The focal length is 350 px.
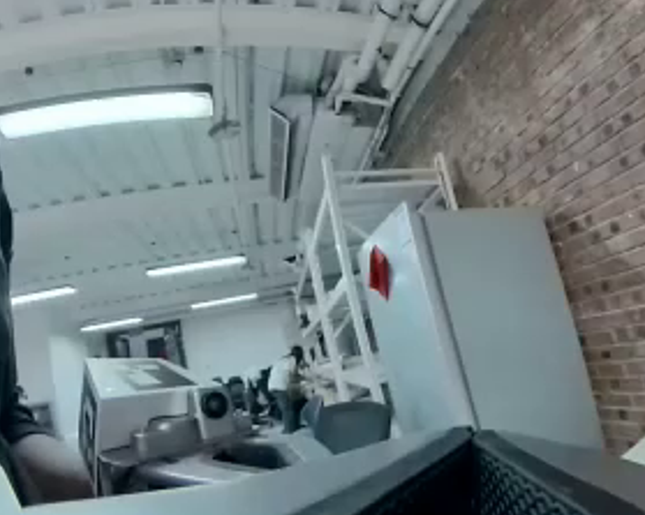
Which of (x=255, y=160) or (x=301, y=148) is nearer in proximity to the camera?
(x=301, y=148)

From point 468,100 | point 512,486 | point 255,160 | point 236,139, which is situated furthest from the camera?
point 255,160

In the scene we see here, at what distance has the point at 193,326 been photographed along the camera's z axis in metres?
4.553

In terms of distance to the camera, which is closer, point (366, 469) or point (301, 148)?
point (366, 469)

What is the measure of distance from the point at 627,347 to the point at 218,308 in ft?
14.750

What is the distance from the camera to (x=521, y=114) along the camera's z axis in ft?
3.661

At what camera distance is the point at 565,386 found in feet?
2.812

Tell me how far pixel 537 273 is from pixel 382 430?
0.673 meters

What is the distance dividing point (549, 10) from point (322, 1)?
1.199 meters

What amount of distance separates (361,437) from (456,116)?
57.12 inches

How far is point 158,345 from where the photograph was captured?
443.9 cm

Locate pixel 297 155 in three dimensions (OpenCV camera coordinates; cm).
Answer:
(-20.3, -71.8, 259.0)

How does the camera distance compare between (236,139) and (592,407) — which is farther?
(236,139)

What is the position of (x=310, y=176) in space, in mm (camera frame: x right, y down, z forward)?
(-106, -623, 2823)

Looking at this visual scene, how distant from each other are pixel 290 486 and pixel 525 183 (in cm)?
134.5

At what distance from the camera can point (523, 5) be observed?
101.0 centimetres

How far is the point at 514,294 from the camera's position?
2.962ft

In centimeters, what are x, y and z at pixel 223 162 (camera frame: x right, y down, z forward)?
(-85.3, -77.2, 308.8)

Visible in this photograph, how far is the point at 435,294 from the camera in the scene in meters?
0.849

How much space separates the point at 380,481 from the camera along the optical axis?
0.082 meters

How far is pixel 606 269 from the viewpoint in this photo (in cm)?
82.0

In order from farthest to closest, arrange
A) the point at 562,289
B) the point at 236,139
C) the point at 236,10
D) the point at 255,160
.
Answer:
the point at 255,160
the point at 236,139
the point at 236,10
the point at 562,289

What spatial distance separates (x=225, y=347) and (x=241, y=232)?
1457 millimetres
